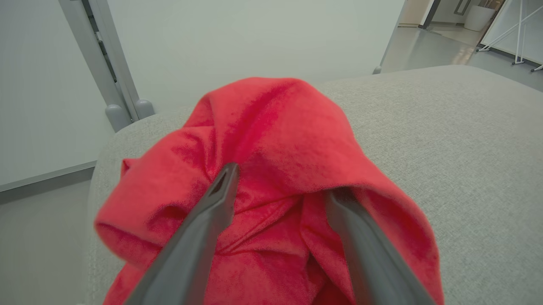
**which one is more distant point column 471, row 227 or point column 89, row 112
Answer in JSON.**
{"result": "point column 89, row 112"}

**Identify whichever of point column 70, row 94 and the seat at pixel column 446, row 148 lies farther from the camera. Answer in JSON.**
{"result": "point column 70, row 94"}

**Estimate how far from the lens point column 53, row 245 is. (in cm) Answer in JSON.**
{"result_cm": 47.7}

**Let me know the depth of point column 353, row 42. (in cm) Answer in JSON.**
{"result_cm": 77.0}

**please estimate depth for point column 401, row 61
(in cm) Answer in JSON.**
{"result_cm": 193.9}

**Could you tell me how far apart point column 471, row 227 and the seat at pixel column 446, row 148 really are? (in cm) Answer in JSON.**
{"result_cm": 12.0}

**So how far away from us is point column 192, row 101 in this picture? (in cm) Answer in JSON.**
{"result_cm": 62.1}

